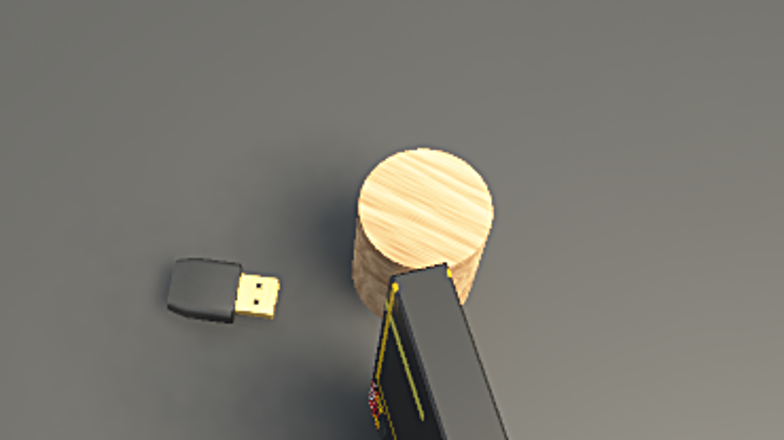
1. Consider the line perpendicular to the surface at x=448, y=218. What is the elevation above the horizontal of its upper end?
90 degrees
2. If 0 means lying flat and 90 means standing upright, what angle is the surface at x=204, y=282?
0 degrees
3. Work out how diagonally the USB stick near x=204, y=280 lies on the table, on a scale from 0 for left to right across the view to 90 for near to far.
6 degrees
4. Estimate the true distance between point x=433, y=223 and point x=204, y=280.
8 centimetres
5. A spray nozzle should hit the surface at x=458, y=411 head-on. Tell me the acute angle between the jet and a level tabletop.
90 degrees
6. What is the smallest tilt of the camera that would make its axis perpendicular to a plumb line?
65 degrees
